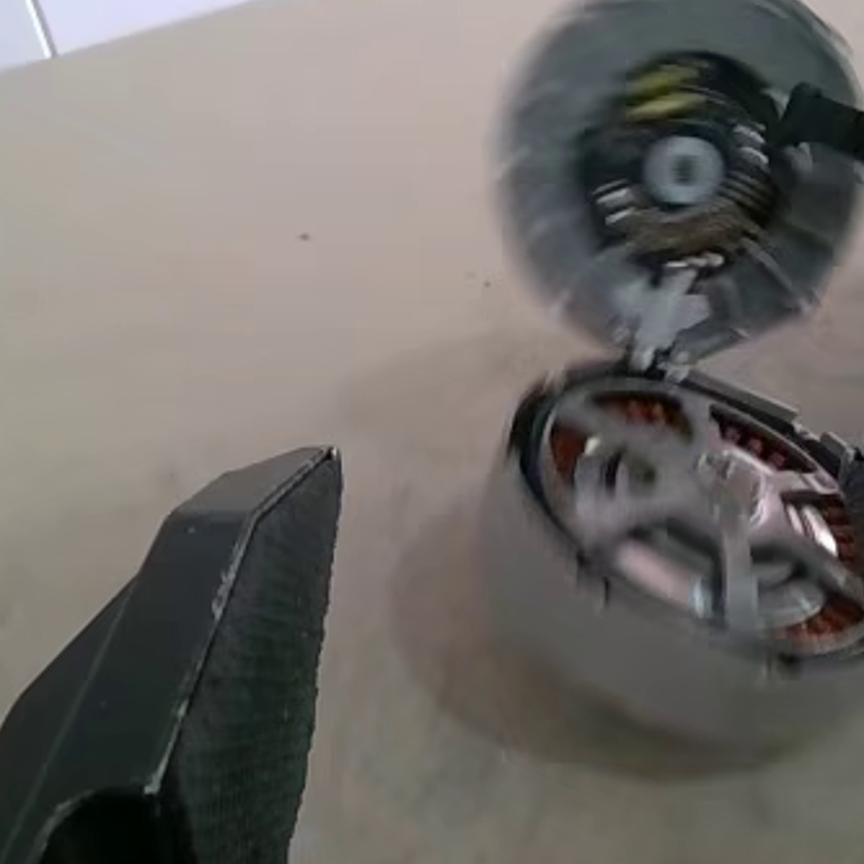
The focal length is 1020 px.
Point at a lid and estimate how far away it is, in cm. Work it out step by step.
Pixel: (666, 223)
Opposite edges: (510, 235), (854, 87)
Apparent size = sqrt((854 - 510)**2 + (235 - 87)**2) = 374 px
Real size ~ 7.5 cm
Distance = focal length * real size / apparent size = 1020 * 7.5 / 374 = 20.5 cm
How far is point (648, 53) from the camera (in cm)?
19.0
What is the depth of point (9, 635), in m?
0.23
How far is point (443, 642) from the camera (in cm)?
21.4
